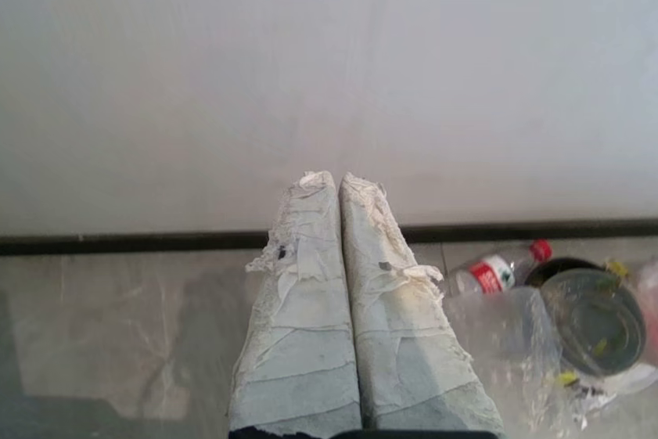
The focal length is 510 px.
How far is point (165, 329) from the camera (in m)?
0.761
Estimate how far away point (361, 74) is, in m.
0.535
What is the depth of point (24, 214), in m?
0.748
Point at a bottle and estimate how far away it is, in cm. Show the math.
Pixel: (494, 271)
Edge pixels: (456, 289), (551, 249)
Apparent span = √((551 − 456)² + (289 − 249)²) = 103 px
Real span ≈ 16.0 cm
Distance from the camera = focal length × real span ÷ apparent span = 510 × 16.0 ÷ 103 = 79.2 cm
